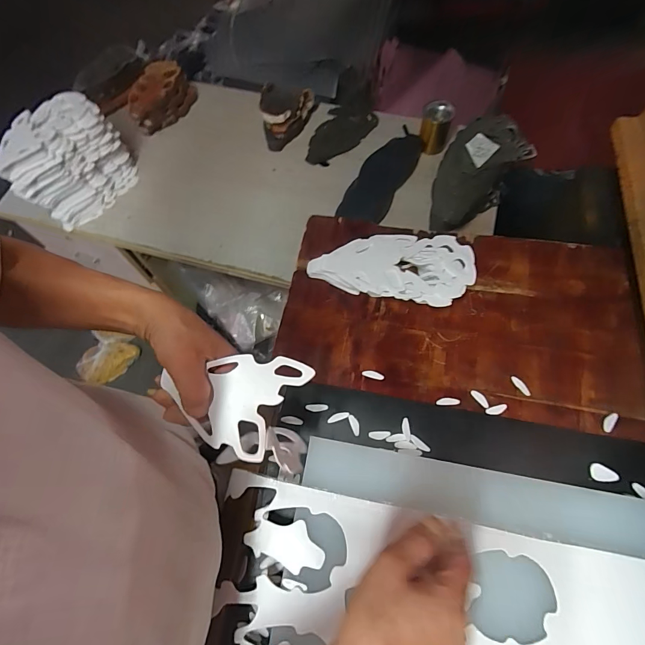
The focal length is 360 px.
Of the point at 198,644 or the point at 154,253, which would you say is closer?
the point at 198,644

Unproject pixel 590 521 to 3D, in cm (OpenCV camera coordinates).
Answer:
(31.3, 23.3, 41.2)

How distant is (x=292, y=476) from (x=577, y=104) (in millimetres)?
1721

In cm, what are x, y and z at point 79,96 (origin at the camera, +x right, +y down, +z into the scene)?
(-51.5, -47.8, 78.3)

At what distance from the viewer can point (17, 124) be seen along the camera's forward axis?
74.7 cm

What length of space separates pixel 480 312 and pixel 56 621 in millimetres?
577

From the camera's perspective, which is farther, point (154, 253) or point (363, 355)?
point (154, 253)

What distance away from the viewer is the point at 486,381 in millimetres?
526

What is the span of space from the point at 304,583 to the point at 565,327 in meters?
0.513

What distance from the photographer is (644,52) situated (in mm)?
1246

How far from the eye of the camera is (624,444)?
1.547 feet

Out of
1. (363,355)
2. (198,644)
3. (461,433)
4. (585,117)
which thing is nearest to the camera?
(198,644)

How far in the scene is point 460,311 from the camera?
575 millimetres

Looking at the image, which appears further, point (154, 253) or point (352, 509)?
point (154, 253)

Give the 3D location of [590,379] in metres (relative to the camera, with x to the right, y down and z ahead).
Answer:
(0.387, 0.083, 0.514)

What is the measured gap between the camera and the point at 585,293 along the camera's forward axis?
0.577 m

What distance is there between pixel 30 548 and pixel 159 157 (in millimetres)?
1028

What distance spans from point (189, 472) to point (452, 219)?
661 mm

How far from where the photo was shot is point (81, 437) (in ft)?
0.811

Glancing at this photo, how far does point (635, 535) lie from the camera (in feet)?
1.316

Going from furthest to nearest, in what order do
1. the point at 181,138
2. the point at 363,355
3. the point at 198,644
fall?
the point at 181,138
the point at 363,355
the point at 198,644

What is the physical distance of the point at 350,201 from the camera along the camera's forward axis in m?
0.854

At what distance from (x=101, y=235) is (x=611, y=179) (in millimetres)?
1054
